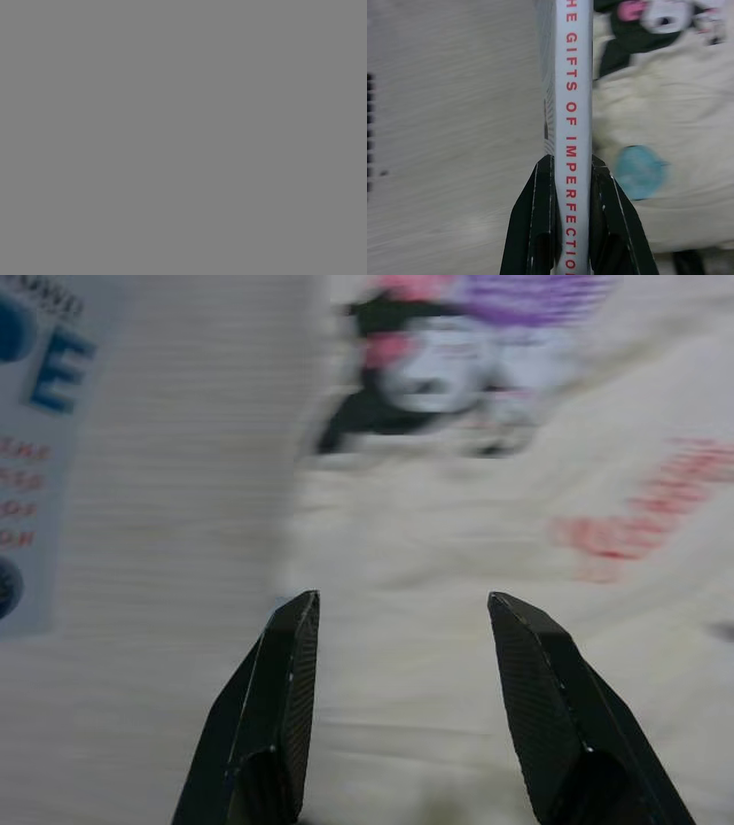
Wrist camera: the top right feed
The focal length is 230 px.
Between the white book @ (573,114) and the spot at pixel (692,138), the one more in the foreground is the white book @ (573,114).
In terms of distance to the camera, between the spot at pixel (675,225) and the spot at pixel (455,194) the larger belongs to the spot at pixel (455,194).
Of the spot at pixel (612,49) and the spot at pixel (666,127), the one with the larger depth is the spot at pixel (612,49).
